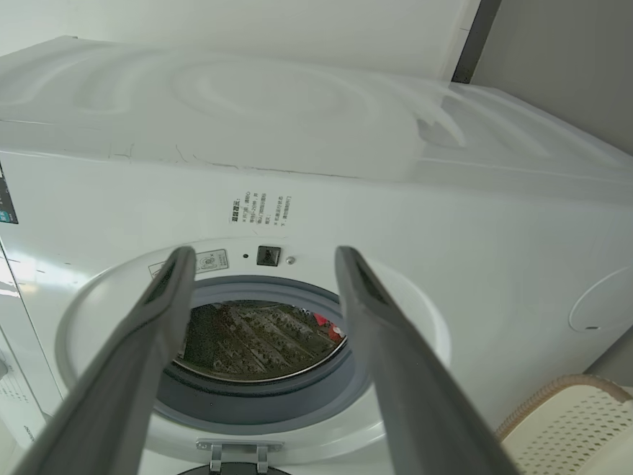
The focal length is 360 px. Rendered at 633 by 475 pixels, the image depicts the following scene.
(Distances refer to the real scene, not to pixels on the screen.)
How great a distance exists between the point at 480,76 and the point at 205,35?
605mm

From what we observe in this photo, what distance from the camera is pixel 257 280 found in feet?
1.192

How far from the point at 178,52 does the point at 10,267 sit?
481 mm

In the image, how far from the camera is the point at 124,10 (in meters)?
0.648

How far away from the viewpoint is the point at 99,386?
0.198 feet

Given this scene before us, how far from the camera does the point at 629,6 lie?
0.524 metres

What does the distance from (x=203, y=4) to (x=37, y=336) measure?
26.48 inches

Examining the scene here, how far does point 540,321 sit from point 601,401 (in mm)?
111

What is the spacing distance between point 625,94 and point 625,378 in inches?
14.90

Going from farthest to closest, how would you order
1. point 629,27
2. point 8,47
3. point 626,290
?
point 8,47 → point 629,27 → point 626,290

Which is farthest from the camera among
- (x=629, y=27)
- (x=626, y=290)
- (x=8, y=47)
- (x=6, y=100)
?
(x=8, y=47)

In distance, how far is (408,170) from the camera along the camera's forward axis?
1.052 feet

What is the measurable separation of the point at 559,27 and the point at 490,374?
0.579 m

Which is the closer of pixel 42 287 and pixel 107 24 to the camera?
pixel 42 287

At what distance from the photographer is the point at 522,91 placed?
2.347 feet

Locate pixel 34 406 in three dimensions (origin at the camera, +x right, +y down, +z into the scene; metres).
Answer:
(-0.391, 0.238, 0.429)

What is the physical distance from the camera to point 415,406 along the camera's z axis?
0.223ft

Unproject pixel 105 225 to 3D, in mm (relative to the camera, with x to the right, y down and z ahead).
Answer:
(-177, -11, 274)

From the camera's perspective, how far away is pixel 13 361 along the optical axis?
36.8 centimetres

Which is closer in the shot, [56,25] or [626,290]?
[626,290]

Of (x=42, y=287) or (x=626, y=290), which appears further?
(x=626, y=290)

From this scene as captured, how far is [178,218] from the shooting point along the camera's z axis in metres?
0.281

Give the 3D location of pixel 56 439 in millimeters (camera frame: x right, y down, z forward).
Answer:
(-42, 33, 51)
